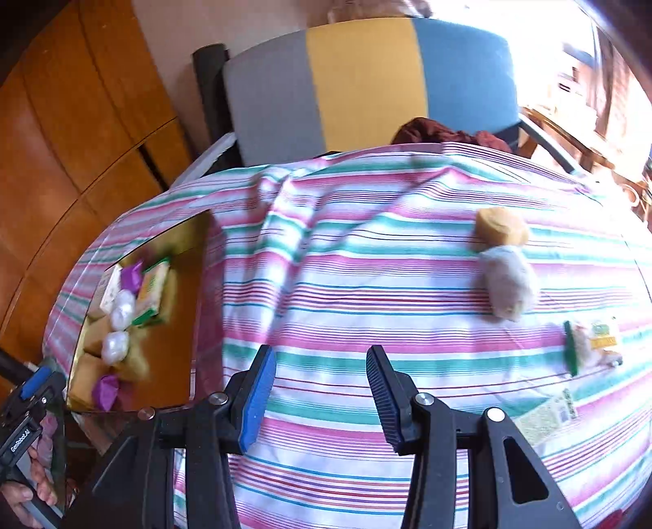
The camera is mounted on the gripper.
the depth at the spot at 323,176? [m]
0.386
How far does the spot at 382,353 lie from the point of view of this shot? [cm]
10.5
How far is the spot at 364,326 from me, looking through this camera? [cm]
22.9
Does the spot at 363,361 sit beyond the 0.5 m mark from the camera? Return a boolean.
false
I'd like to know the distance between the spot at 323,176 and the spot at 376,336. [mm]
284
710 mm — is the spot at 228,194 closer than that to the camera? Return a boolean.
true
